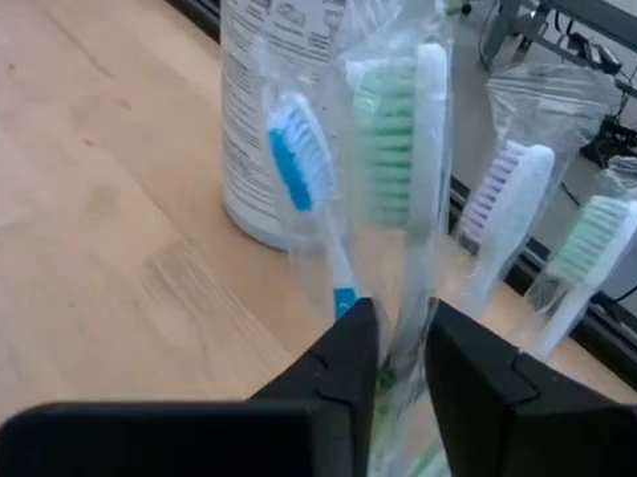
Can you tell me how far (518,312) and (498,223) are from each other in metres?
0.22

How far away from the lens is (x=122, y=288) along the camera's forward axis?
0.835 feet

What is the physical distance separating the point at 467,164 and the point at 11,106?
5.541ft

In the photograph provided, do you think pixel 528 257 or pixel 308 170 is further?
pixel 528 257

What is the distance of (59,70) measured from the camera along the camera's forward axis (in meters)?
0.37

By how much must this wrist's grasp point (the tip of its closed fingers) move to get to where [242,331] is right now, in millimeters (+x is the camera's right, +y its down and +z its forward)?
(-63, 34, 140)

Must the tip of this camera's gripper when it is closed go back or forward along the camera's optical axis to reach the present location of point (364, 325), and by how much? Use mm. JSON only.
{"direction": "back", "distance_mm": 22}

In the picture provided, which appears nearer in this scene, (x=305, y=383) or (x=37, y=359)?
(x=305, y=383)

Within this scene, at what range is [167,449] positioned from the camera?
0.04 metres

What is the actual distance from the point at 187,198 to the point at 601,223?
10.06 inches

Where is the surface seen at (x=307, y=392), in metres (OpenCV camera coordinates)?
(-0.001, 0.022, 0.060)

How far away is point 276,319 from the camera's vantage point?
256 millimetres

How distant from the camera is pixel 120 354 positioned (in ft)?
0.75

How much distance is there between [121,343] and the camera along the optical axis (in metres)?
0.23

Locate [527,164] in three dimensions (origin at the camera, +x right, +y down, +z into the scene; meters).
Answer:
(0.050, -0.017, 0.097)

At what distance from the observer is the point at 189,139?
344 millimetres

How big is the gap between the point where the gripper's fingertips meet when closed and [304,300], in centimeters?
16.3

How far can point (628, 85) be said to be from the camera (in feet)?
6.69

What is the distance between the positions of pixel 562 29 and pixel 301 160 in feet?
9.28

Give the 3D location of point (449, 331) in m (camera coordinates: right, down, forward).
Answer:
(0.026, 0.018, 0.081)

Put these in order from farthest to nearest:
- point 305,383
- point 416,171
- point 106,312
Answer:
1. point 106,312
2. point 416,171
3. point 305,383

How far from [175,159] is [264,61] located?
164 millimetres

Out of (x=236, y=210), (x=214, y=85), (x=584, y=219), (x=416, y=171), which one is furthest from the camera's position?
(x=214, y=85)

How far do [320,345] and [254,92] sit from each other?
0.16 meters

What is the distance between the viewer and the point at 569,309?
12.7 centimetres

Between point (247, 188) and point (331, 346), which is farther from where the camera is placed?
point (247, 188)

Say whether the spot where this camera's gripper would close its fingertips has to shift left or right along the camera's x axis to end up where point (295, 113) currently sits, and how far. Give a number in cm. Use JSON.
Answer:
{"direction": "left", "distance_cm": 2.6}
